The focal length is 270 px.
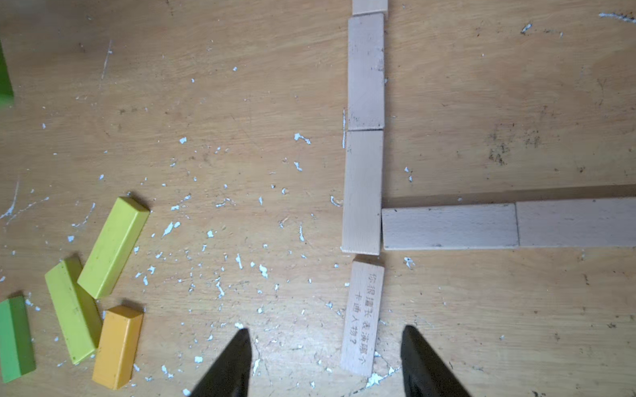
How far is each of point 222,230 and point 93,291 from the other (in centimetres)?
13.8

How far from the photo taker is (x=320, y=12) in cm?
23.9

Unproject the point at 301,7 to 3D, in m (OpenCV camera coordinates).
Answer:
(-0.015, -0.165, 0.243)

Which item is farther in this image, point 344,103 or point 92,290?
point 92,290

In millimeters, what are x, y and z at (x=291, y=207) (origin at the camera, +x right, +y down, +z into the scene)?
(-23, 7, 234)

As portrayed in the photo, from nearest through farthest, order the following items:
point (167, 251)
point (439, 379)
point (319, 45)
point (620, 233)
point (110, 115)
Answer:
point (439, 379) → point (620, 233) → point (319, 45) → point (167, 251) → point (110, 115)

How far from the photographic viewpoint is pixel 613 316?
0.585 ft

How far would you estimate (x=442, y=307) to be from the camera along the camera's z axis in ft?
0.662

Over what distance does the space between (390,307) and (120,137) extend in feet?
0.997

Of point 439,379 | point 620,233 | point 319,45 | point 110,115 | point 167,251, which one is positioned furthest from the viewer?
point 110,115

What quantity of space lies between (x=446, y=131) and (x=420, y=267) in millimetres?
100

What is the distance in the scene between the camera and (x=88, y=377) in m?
0.270

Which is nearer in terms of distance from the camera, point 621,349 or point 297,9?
point 621,349

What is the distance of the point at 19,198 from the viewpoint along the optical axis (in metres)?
0.307

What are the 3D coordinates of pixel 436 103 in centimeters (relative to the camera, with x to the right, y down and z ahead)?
(9.4, -7.0, 21.2)

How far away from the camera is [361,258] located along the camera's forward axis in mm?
217

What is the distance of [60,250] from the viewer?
289 mm

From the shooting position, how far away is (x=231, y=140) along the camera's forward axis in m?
0.251

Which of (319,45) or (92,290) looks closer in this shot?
(319,45)

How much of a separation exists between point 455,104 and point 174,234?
0.268 meters

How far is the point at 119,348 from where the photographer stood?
24.6 cm

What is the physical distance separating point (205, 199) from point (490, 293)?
243 mm

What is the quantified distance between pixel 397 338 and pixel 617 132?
20.5cm
